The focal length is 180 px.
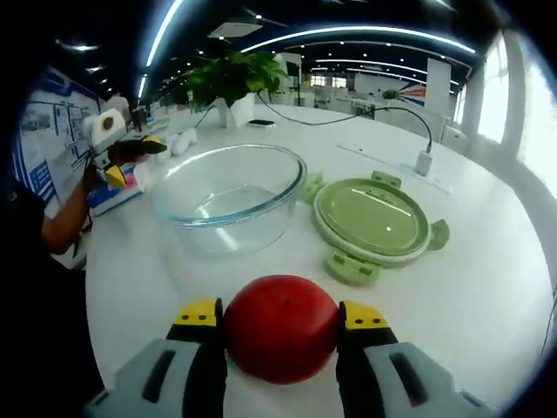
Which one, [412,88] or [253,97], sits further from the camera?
[412,88]

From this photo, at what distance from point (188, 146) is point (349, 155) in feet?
1.489

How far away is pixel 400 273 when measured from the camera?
0.494 feet

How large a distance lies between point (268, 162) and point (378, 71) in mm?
5742

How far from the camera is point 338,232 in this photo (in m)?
0.185

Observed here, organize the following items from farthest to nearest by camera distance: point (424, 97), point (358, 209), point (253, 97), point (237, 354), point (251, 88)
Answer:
point (424, 97), point (253, 97), point (251, 88), point (358, 209), point (237, 354)

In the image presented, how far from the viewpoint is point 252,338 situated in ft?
0.222

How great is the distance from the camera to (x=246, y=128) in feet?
1.972

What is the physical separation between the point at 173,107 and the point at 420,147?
4638mm

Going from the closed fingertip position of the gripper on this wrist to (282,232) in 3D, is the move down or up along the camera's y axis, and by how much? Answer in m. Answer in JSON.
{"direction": "up", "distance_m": 0.037}

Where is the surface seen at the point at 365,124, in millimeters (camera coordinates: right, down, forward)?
(336, -393, 690)

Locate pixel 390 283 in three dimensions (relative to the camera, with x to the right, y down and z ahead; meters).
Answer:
(0.094, 0.064, 0.143)

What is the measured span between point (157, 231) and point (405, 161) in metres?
0.514

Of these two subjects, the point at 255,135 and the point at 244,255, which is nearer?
the point at 244,255

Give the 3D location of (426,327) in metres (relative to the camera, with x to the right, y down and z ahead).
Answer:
(0.118, 0.097, 0.101)

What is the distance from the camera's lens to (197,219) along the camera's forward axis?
0.118 meters

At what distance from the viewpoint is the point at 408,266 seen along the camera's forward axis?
0.155 m

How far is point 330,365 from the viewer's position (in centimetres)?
9.3

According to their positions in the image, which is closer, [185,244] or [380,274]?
[380,274]

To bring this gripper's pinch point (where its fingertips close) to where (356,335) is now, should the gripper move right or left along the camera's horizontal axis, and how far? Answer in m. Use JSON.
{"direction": "right", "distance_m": 0.018}

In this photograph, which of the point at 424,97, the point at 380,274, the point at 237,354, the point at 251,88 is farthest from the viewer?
the point at 424,97

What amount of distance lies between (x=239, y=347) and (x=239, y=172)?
233mm

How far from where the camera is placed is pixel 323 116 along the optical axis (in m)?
0.805

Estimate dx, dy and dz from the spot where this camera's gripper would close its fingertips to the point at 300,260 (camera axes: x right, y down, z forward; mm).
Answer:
(0, -12, 42)

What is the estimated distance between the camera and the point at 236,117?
1.955ft

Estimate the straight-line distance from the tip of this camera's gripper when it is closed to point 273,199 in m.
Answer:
0.070

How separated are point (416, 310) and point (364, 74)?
5831 millimetres
